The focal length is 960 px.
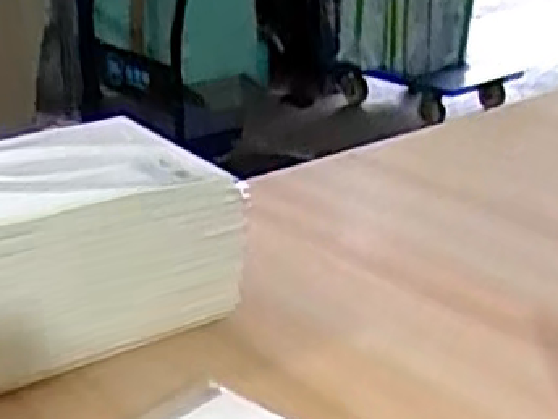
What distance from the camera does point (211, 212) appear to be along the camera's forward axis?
739 mm

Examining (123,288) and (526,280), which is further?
(526,280)

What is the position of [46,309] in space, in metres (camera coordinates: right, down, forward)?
(-0.166, 0.071, 0.673)

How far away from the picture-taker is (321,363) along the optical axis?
0.733 meters

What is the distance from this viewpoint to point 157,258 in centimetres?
72.2

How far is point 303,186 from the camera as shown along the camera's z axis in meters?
1.021

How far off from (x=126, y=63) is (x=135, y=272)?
1.926m

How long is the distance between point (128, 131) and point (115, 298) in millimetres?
188

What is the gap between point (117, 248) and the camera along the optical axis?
696 mm

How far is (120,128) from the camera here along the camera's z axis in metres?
0.839

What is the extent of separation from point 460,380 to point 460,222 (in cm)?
25.1

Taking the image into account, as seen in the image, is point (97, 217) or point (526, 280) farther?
point (526, 280)

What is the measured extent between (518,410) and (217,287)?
24.2 cm

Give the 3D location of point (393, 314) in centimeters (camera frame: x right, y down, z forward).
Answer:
(9.6, 8.9, 81.3)

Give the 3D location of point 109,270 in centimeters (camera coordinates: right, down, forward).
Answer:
(-12.5, 4.5, 69.5)

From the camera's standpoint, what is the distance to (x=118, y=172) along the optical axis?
74.8 cm

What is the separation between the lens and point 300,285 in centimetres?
82.8

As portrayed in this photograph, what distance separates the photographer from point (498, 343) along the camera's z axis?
0.782m

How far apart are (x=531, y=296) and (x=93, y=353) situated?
1.255 ft

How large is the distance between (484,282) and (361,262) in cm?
11.0
